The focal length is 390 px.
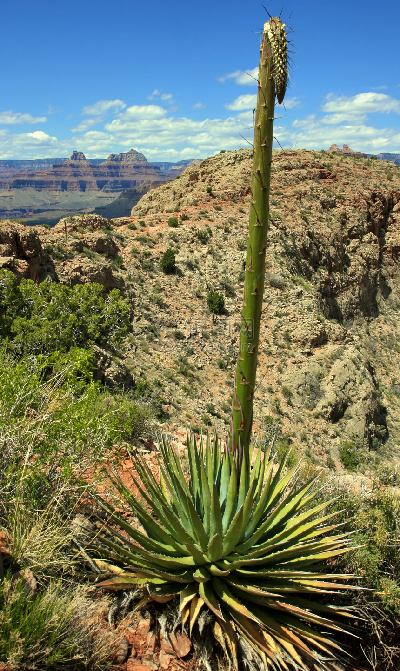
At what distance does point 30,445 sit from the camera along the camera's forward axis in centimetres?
302

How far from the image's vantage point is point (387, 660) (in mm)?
3211

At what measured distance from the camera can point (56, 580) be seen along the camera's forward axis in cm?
277

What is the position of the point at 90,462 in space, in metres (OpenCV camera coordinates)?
(-0.99, 1.15, 3.53)

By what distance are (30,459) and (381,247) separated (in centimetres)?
3581

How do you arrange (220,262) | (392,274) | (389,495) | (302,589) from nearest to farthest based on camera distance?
1. (302,589)
2. (389,495)
3. (220,262)
4. (392,274)

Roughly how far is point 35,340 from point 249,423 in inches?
269

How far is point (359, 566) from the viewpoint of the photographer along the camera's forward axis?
3.63 m

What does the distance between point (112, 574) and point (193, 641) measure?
0.74 meters

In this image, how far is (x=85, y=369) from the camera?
426cm

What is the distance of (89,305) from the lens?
34.1ft

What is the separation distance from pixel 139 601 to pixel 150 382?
10392 millimetres

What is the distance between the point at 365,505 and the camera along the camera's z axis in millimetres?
4391

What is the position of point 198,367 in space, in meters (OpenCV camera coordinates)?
(-0.07, 1.35, 16.36)

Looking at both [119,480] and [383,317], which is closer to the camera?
[119,480]

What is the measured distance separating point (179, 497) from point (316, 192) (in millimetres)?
29475

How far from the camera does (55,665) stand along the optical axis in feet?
7.23

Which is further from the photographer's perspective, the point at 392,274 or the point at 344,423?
the point at 392,274

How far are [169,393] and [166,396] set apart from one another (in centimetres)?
36

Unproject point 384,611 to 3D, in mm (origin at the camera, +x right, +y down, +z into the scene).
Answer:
(1615, 2409, 3402)

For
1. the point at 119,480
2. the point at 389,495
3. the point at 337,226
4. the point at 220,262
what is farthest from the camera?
the point at 337,226

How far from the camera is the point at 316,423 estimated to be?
1658cm

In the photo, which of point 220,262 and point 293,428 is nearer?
point 293,428
